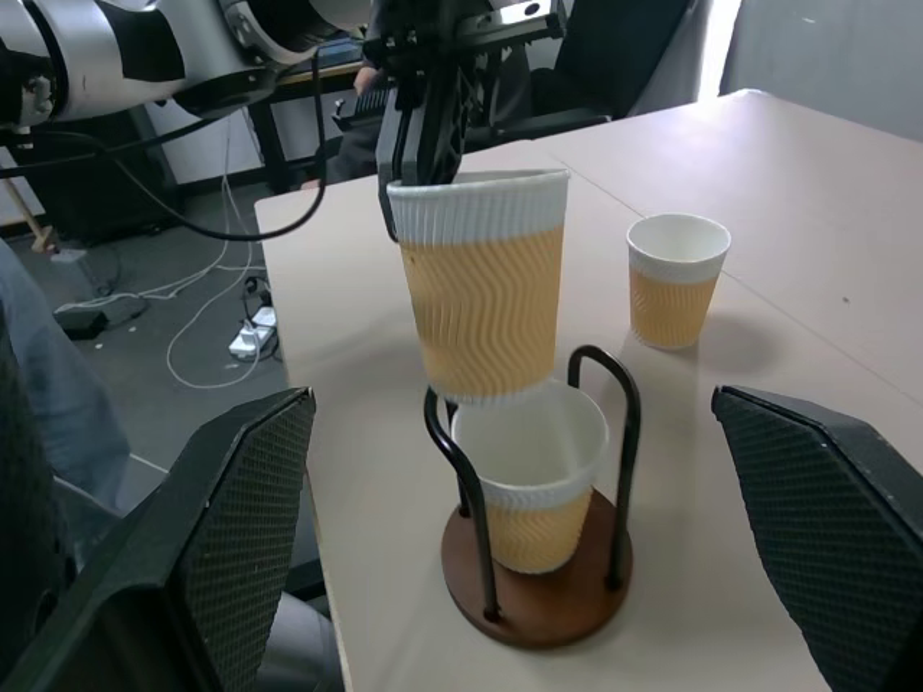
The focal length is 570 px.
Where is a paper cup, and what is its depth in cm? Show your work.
Location: (483, 294)
Edges: (410, 294), (560, 273)
Span in pixels = √((560 - 410)² + (294 - 273)²) = 151 px
Real span ≈ 5.8 cm
Depth = focal length × real span / span in pixels = 570 × 5.8 / 151 = 21.9 cm
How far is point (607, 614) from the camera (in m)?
0.278
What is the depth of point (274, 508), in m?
0.082
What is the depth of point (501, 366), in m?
0.223
